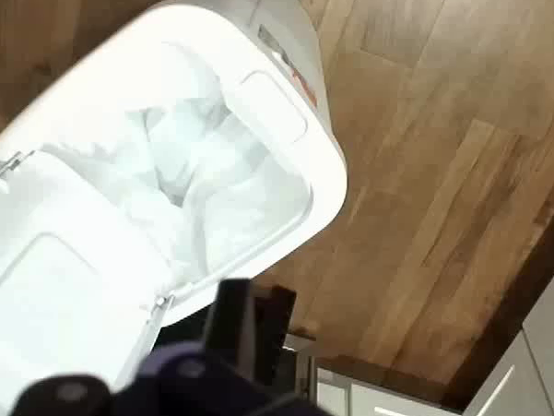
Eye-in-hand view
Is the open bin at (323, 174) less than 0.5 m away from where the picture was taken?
no
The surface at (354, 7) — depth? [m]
Roughly 1.22 m from the viewpoint.
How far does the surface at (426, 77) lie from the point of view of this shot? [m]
The surface at (426, 77) sits about 1.27 m away.
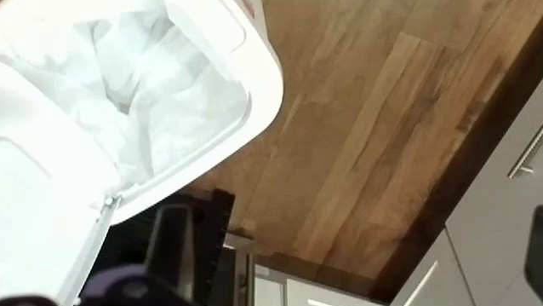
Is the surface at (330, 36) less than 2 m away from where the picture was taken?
yes
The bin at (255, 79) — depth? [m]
Roughly 0.74 m from the viewpoint.
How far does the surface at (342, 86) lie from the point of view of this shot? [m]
The surface at (342, 86) sits about 1.37 m away.
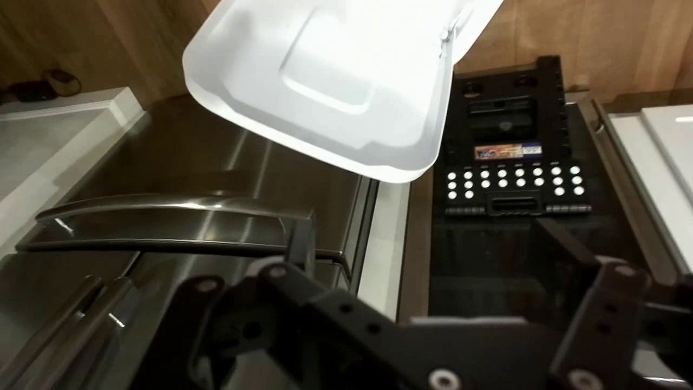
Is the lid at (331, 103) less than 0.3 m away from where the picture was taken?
no
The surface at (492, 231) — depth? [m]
Roughly 0.83 m from the viewpoint.
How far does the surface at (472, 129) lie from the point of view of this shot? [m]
The surface at (472, 129) sits about 1.01 m away.
